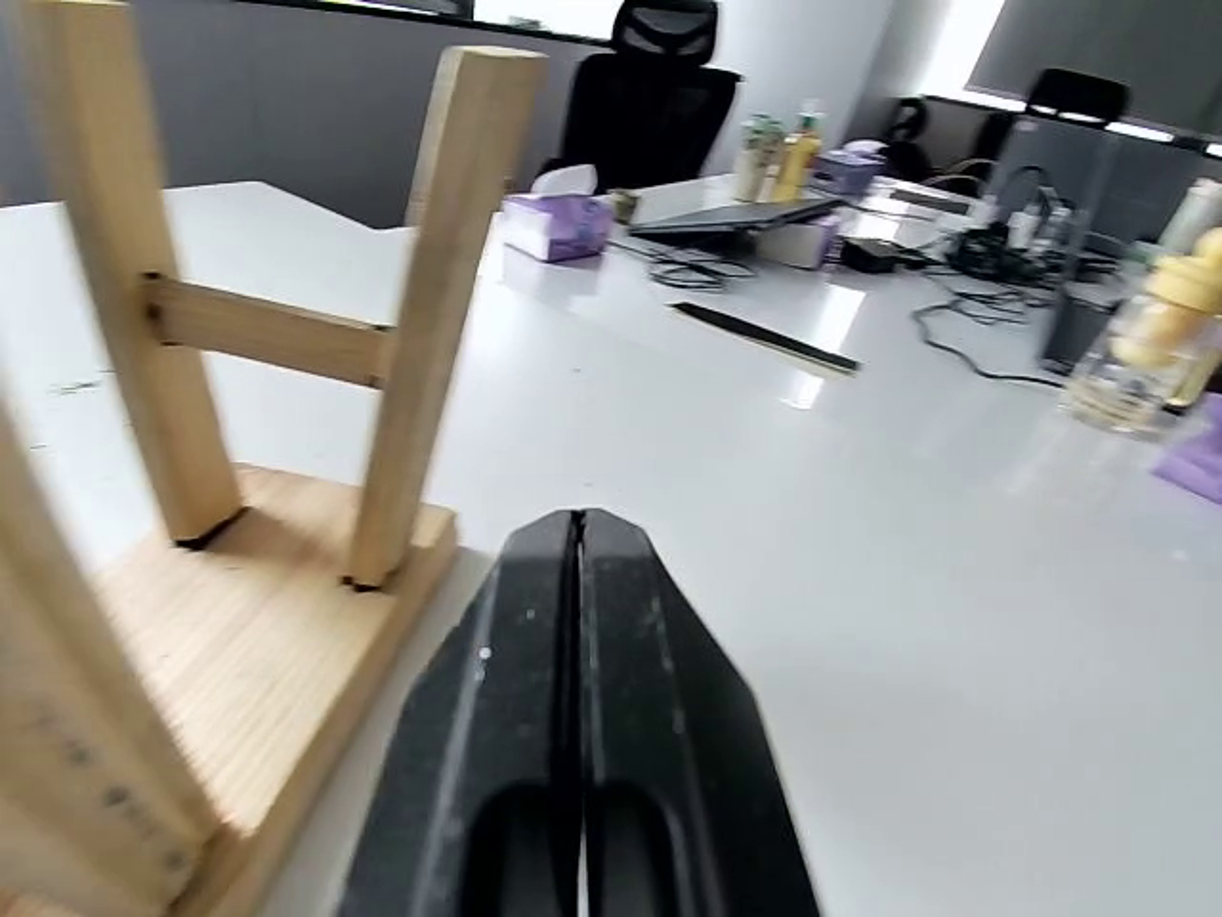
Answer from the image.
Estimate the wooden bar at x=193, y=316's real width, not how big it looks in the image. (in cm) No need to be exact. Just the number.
2

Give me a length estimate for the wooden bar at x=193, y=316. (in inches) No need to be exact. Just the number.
3

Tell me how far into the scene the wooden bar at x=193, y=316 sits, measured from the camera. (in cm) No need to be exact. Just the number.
20

